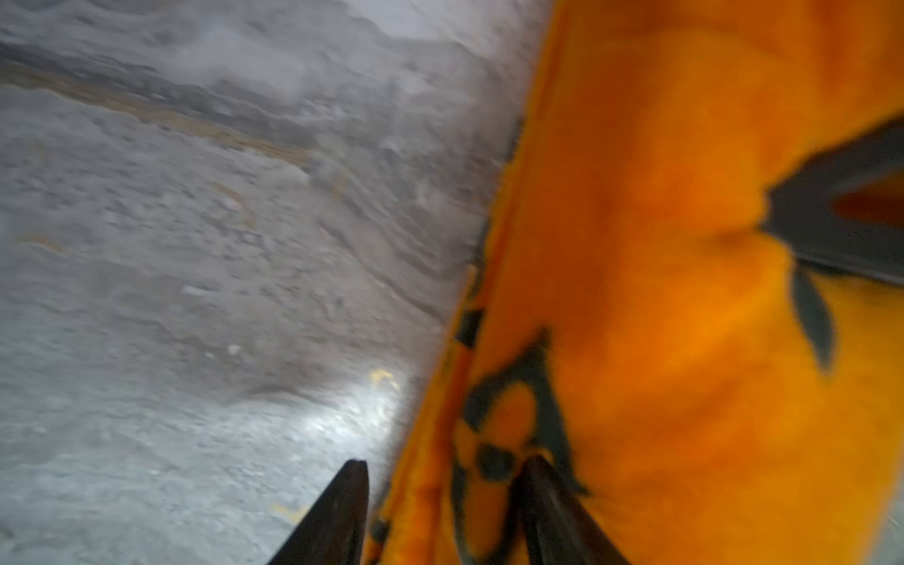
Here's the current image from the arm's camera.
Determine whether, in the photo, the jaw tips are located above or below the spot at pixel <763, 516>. above
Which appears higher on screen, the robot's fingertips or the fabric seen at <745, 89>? the fabric seen at <745, 89>
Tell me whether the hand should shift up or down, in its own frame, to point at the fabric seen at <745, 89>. up
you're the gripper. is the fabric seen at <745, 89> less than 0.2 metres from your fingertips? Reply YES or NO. YES
